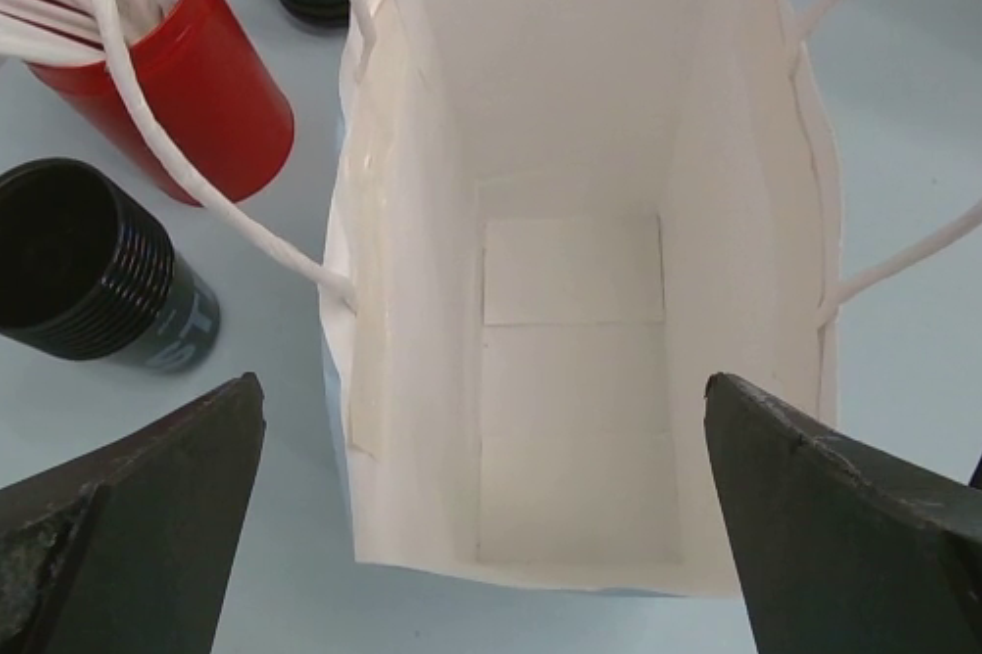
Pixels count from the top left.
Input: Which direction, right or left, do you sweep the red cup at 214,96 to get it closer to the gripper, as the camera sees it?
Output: right
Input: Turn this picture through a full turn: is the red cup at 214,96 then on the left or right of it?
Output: left
